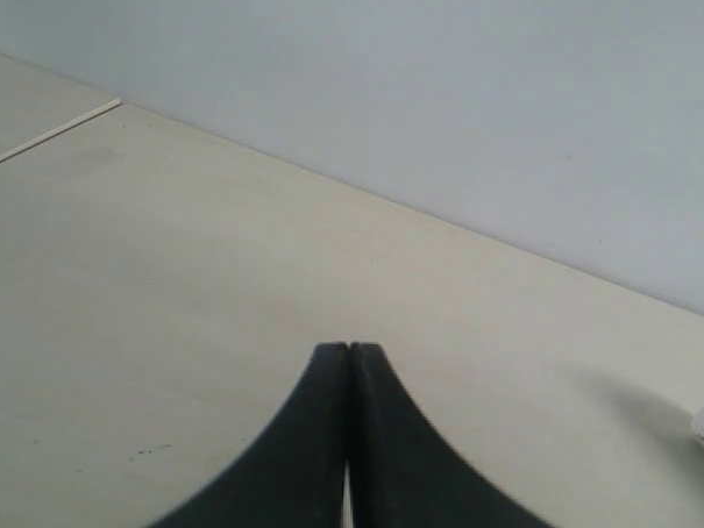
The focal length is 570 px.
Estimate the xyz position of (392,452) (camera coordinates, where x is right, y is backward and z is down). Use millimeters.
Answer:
(5, -78, 25)

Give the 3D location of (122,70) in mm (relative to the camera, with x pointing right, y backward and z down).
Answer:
(-287, -709, -243)

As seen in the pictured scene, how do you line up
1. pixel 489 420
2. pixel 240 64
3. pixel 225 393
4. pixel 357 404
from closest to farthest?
pixel 357 404
pixel 225 393
pixel 489 420
pixel 240 64

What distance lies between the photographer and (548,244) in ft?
2.291

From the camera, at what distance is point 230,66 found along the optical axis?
2.195ft

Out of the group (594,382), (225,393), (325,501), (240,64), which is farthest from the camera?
(240,64)

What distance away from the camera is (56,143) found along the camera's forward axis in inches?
23.72

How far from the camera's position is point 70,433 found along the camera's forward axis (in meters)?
0.341

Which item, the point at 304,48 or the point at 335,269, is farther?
the point at 304,48

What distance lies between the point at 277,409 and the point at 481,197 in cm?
39.6

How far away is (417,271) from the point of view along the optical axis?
59.8 centimetres

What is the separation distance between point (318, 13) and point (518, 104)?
0.236 m

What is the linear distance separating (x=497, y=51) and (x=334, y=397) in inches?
22.30

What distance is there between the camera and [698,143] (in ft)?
1.930

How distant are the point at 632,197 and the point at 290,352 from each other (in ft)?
1.413

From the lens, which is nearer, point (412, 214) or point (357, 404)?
point (357, 404)

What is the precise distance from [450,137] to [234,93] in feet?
0.875

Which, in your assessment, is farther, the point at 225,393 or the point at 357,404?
the point at 225,393

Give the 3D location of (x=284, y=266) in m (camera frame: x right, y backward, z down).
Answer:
(-0.063, -0.536, 0.003)

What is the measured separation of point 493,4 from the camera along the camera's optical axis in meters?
0.558

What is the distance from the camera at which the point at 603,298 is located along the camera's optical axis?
2.182ft

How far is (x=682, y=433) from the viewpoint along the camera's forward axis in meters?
0.503

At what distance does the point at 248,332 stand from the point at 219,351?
33mm
